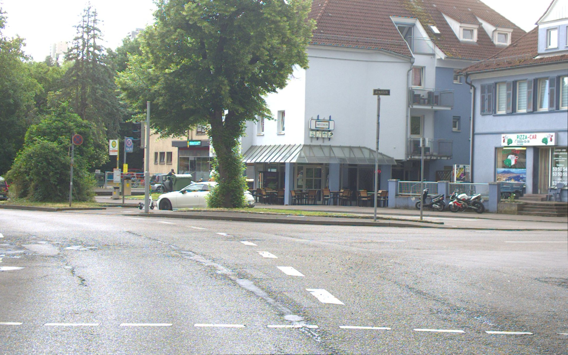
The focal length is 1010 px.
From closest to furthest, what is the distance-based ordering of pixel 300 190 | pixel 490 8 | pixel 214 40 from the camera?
pixel 214 40
pixel 300 190
pixel 490 8

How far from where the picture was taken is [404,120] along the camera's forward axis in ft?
189

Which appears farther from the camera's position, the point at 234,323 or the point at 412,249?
the point at 412,249

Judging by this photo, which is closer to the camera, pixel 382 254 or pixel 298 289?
pixel 298 289

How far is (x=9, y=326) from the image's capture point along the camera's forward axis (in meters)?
9.57

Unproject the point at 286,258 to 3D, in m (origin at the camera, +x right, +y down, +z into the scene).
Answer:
(0.08, 1.47, 17.86)

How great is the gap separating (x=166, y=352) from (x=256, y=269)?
24.3ft

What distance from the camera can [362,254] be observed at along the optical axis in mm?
19340

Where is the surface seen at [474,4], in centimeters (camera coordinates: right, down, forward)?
(1231, -1076, 6489)

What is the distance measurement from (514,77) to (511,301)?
4053cm

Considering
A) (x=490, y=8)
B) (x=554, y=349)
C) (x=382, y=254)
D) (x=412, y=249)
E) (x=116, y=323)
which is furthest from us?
(x=490, y=8)

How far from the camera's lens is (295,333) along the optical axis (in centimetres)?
944

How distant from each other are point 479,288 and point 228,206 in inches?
965

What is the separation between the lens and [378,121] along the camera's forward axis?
189 feet

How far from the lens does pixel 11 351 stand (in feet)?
27.2

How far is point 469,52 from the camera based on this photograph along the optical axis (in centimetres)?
5992

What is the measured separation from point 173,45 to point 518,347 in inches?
1063

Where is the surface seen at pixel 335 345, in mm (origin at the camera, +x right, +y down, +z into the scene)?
(471, 1498, 8931)

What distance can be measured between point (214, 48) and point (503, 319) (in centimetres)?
2912

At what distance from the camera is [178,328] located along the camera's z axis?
9611 millimetres

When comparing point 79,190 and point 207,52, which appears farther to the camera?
point 79,190

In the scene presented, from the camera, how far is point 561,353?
8.76m

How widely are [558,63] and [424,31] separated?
48.4ft
